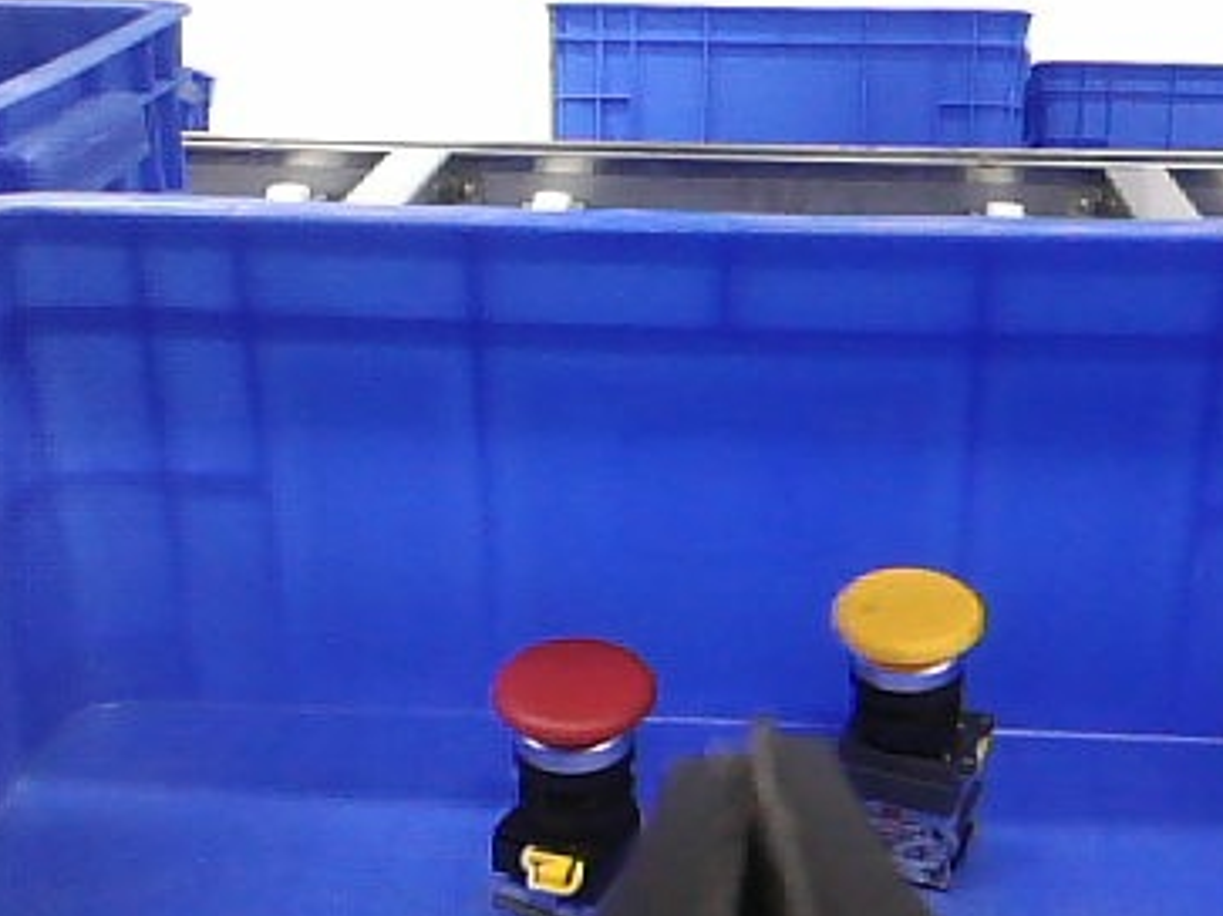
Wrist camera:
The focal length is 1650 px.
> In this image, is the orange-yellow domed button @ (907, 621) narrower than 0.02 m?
no
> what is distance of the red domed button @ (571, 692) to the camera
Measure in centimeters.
39.4 cm
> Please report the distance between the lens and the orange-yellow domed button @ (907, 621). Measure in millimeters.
416 mm
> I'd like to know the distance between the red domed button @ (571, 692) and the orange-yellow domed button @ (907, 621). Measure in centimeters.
8.6 cm
